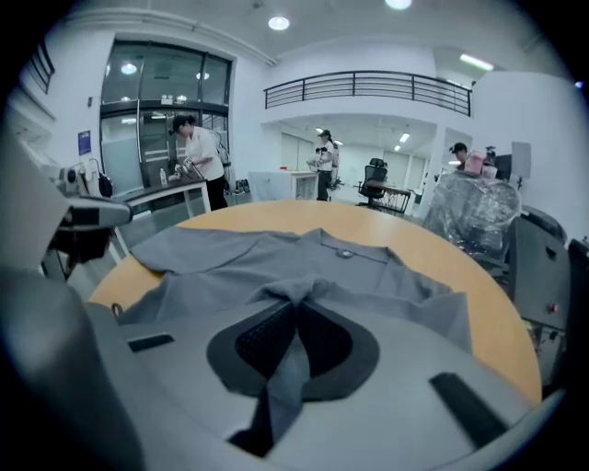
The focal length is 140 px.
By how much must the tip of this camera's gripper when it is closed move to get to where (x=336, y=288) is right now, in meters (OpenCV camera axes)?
(0.069, 0.038, 0.096)

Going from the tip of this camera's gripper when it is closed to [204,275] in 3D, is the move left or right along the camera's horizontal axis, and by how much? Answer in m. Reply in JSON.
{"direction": "left", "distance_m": 0.145}

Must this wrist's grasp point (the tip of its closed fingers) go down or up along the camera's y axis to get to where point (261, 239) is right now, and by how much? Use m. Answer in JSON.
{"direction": "up", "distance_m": 0.032}

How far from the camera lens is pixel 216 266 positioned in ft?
0.728

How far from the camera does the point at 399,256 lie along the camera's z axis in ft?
0.960

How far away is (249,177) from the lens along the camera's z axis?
244.2 cm

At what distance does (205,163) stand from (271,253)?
183.2cm

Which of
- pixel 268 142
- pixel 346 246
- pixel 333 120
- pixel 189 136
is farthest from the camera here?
pixel 268 142

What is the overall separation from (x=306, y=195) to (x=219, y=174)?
1.936 m

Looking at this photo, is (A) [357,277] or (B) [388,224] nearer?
(A) [357,277]

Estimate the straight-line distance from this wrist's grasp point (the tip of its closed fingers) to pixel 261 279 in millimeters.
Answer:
118

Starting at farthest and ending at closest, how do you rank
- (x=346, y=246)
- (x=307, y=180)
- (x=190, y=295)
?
1. (x=307, y=180)
2. (x=346, y=246)
3. (x=190, y=295)

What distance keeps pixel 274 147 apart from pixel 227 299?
20.227 ft

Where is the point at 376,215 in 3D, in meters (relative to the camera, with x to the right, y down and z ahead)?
(0.334, -0.060, 0.532)

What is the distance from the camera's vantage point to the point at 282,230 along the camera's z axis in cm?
38.3

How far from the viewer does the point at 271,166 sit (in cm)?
533.0

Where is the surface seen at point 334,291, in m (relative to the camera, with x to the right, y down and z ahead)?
(0.058, 0.093, 0.198)

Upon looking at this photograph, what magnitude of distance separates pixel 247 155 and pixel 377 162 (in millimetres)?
3981

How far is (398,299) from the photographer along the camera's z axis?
17.3 cm

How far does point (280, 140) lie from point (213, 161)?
4.803m

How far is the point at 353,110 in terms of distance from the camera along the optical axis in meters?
2.740

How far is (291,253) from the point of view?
0.273 meters

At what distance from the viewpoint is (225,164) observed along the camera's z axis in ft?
5.610

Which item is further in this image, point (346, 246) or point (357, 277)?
point (346, 246)

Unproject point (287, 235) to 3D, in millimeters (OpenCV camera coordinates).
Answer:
(-21, 13, 312)

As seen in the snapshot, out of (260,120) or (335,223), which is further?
(260,120)

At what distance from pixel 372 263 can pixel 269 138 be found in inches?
233.10
